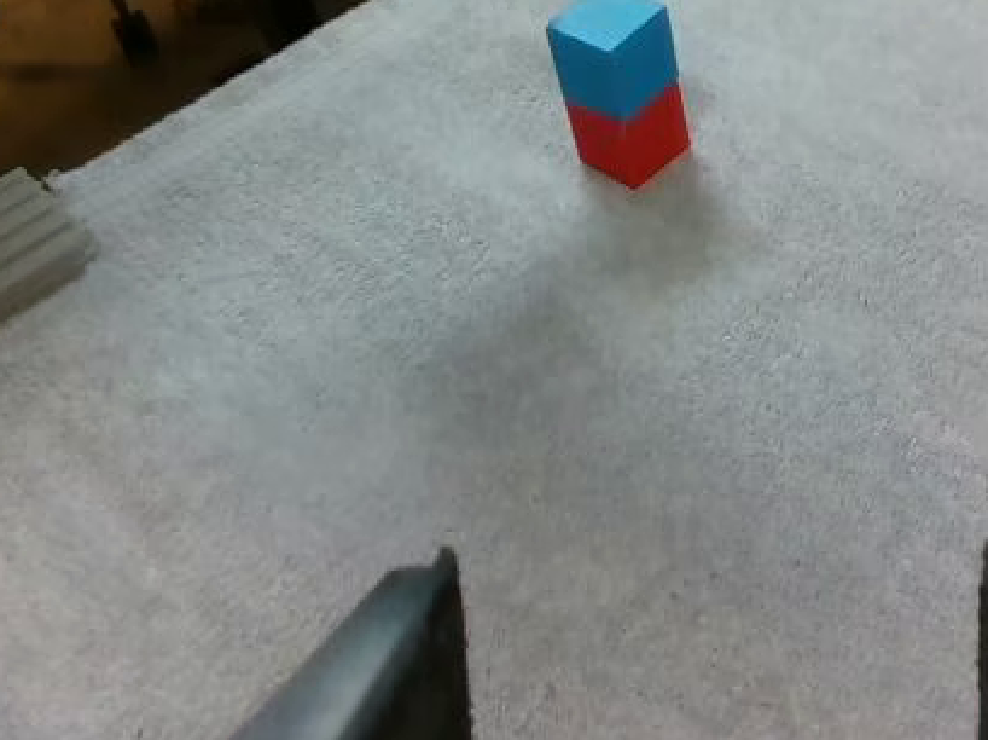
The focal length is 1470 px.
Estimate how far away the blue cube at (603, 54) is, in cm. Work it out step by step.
Actual span ≈ 5.1 cm
Edges: (557, 62), (672, 44)
Span in the image = sqrt((672 - 557)^2 + (62 - 44)^2) = 116 px
Distance from the camera = focal length * actual span / span in the image = 1470 * 5.1 / 116 = 64.6 cm
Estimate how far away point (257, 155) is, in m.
0.742
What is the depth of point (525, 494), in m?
0.549
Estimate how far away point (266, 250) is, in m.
0.684
